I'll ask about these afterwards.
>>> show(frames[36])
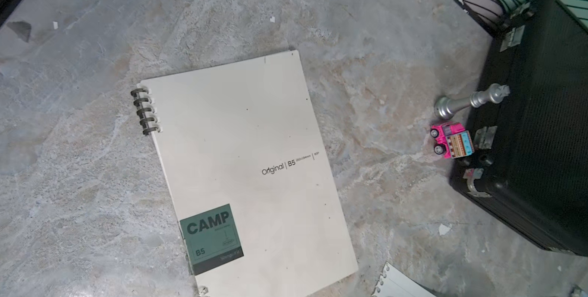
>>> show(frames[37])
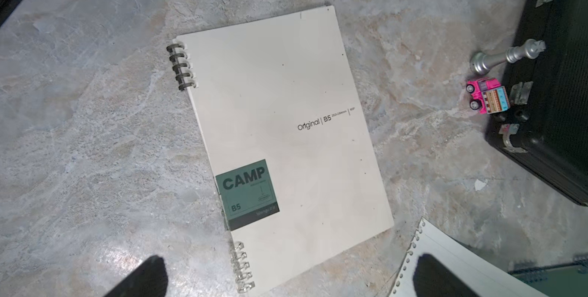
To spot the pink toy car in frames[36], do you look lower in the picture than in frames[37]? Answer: Yes
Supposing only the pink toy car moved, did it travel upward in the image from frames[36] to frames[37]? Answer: Yes
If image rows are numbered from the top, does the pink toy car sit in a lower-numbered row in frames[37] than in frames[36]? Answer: Yes
